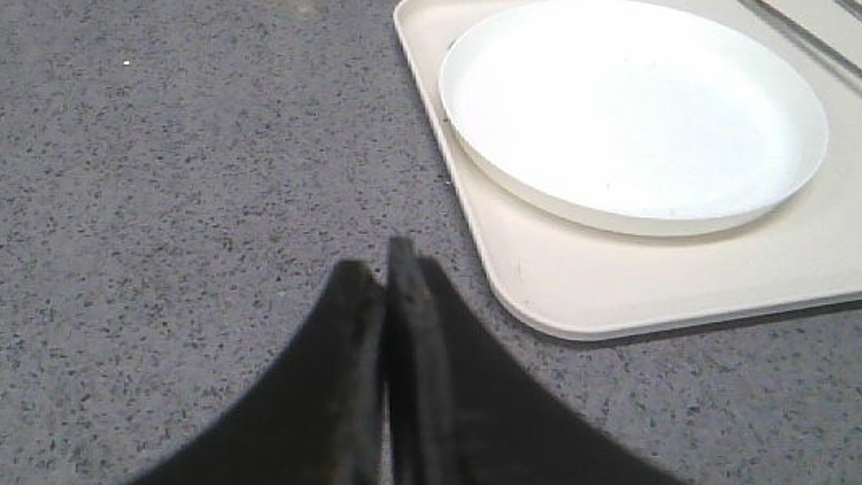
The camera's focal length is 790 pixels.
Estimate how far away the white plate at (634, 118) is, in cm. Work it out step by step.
Physical size ≈ 18.2 cm
Opposite edges: (440, 79), (824, 156)
Size in pixels = √((824 − 440)² + (156 − 79)²) = 392 px
Distance = focal length × physical size / size in pixels = 790 × 18.2 / 392 = 36.7 cm
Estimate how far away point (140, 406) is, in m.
0.279
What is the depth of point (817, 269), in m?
0.329
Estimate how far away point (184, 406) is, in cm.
27.9
